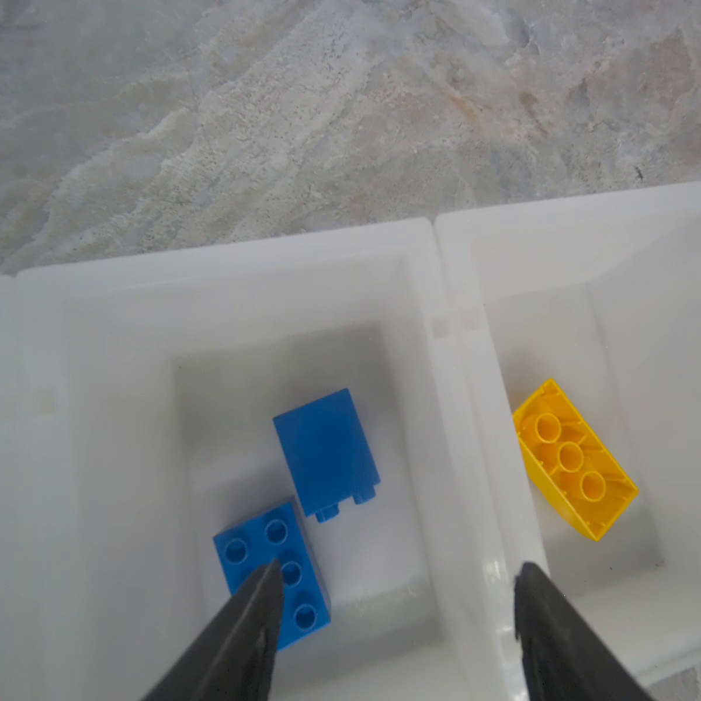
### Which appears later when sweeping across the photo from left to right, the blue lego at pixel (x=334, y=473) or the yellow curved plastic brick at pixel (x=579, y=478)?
The yellow curved plastic brick.

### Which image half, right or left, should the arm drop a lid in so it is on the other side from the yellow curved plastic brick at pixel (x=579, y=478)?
Left.

